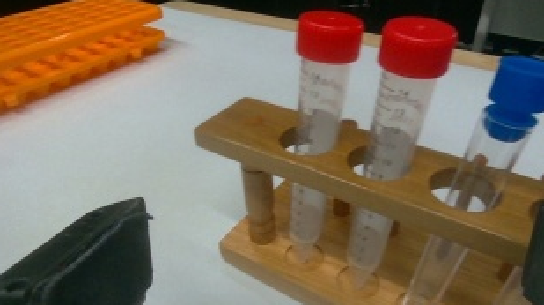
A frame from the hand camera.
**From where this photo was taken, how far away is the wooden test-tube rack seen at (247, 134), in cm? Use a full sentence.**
The camera sees the wooden test-tube rack seen at (247, 134) at a depth of 15.2 centimeters.

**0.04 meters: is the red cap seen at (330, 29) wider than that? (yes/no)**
No

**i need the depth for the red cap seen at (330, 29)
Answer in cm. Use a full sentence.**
The camera sees the red cap seen at (330, 29) at a depth of 11.1 centimeters.

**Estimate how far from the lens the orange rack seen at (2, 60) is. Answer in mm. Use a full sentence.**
The camera is separated from the orange rack seen at (2, 60) by 328 millimeters.

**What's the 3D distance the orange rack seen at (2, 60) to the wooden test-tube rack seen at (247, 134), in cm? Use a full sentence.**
The 3D distance between the orange rack seen at (2, 60) and the wooden test-tube rack seen at (247, 134) comes to 30.7 centimeters.

